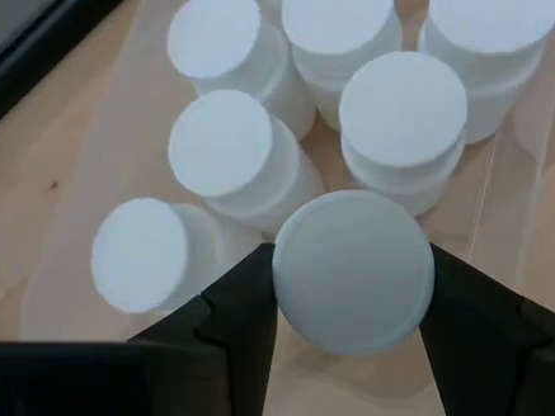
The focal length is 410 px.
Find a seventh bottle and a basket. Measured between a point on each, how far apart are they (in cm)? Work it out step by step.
Seventh bottle: at (354, 270), depth: about 9.0 cm
Basket: at (522, 124), depth: about 17.9 cm
Difference across the image: about 9.8 cm
Depth difference = 17.9 - 9.0 = 8.9 cm
Total distance = sqrt(difference across the image^2 + depth difference^2) = sqrt(9.8^2 + 8.9^2) = 13.2 cm
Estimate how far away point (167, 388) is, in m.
0.04
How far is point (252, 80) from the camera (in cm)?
14.3
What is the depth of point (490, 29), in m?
0.12
